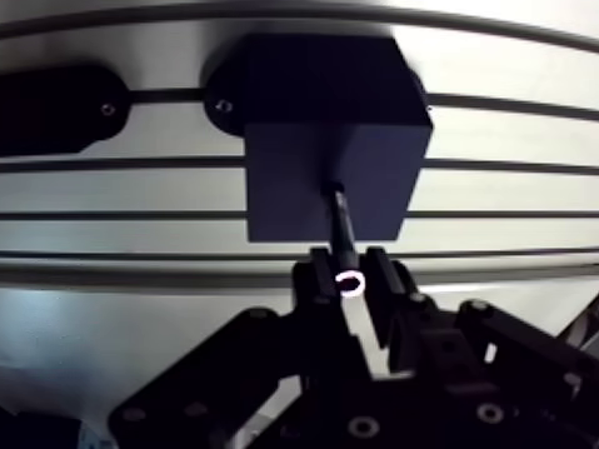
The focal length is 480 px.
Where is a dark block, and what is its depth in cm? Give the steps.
Location: (337, 123)
Endpoints: (244, 138), (429, 138)
Apparent size = 429 - 244 = 185 px
True size ≈ 7.3 cm
Distance from the camera = focal length × true size / apparent size = 480 × 7.3 / 185 = 18.9 cm
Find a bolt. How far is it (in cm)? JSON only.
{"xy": [488, 410], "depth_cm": 8.0}
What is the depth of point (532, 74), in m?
0.232
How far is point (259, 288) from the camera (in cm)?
38.1
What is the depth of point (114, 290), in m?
0.382
